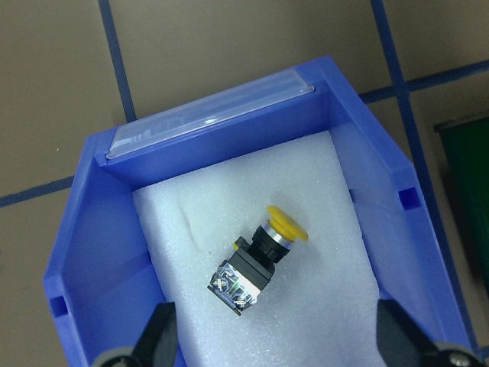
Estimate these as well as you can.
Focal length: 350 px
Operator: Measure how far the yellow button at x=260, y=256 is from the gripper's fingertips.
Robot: about 9.8 cm
